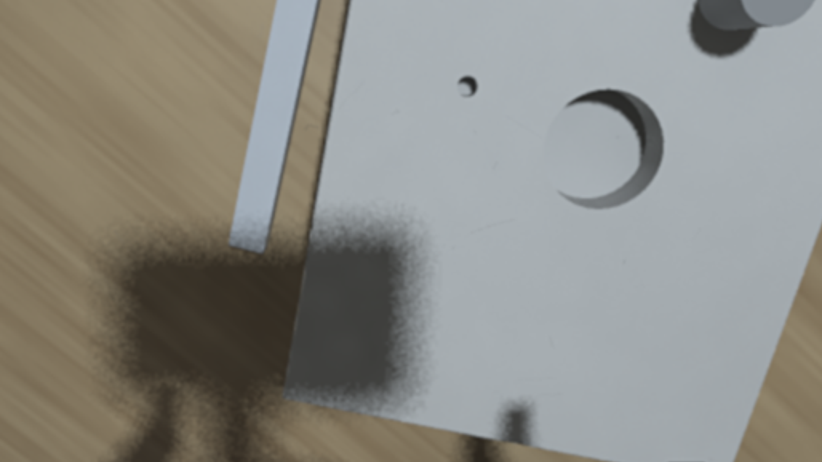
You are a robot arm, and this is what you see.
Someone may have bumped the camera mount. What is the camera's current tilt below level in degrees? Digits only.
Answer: 77
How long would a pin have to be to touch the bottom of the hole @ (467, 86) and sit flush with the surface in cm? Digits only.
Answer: 0.8
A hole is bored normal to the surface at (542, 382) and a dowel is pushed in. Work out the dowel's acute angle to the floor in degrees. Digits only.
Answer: 90
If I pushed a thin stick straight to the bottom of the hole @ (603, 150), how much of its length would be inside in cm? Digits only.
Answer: 1.6
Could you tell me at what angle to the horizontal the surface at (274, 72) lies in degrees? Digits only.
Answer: 0
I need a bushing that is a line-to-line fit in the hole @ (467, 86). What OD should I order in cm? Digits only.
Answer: 0.5
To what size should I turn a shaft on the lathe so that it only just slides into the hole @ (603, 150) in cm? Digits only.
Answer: 3.1
